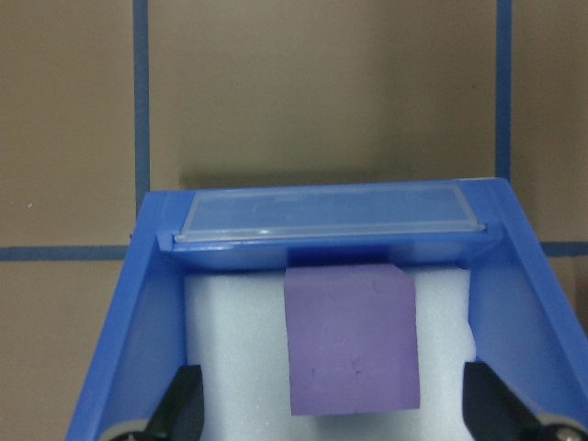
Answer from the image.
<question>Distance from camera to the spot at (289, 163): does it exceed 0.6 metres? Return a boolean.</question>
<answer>False</answer>
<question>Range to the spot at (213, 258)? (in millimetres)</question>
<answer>234 millimetres.</answer>
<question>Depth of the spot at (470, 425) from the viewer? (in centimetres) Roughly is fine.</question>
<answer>13 centimetres.</answer>
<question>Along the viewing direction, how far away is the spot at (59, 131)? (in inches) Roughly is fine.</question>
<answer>11 inches.</answer>
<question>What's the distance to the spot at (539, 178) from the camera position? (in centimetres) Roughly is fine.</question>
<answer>28 centimetres.</answer>
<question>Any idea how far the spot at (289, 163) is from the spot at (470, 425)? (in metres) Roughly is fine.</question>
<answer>0.19 metres.</answer>
